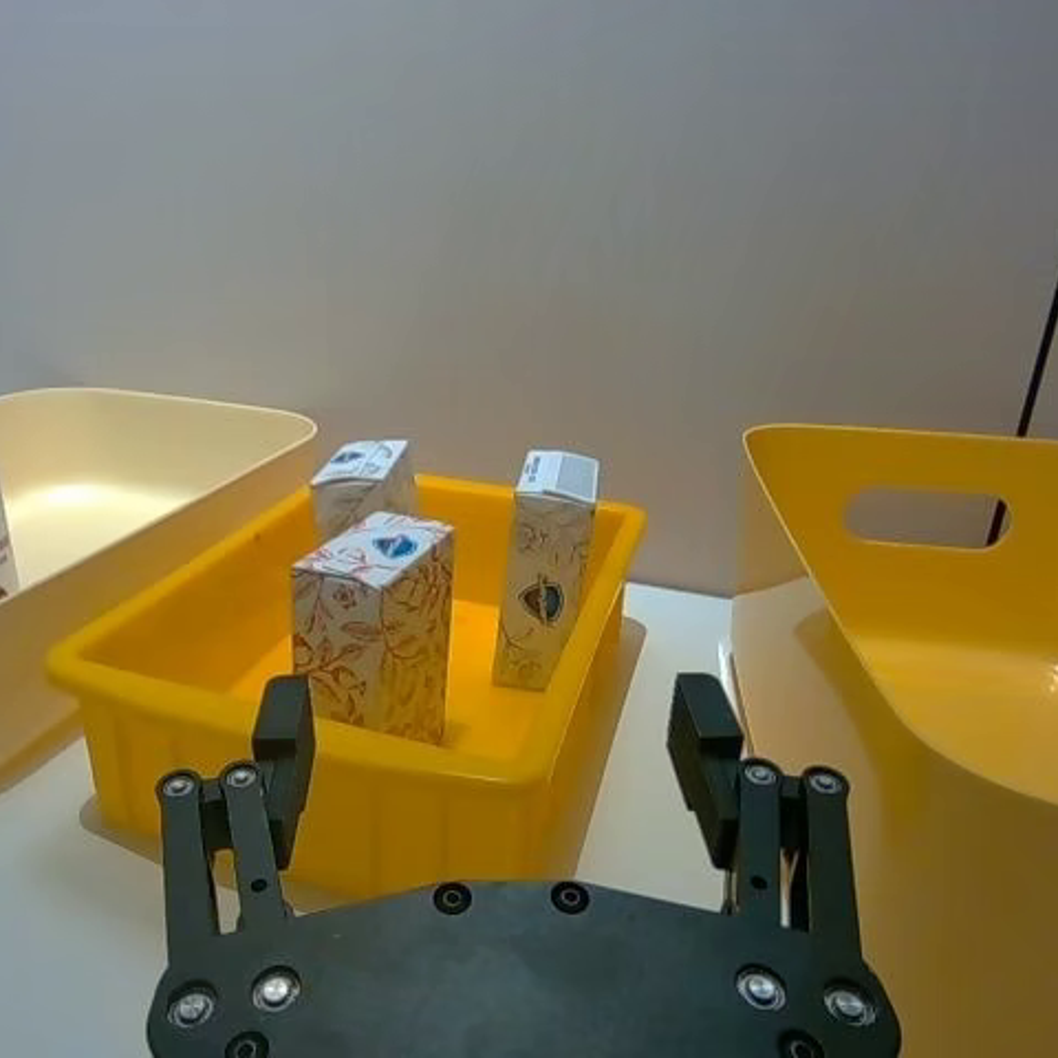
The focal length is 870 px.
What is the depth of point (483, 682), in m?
0.417
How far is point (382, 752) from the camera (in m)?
0.253
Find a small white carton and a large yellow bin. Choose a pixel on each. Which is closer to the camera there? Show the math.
Small white carton: at (556, 494), depth ~ 37.2 cm
Large yellow bin: at (968, 677), depth ~ 43.7 cm
Depths: 37.2 < 43.7
Closer to the camera: small white carton
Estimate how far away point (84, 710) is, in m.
0.300
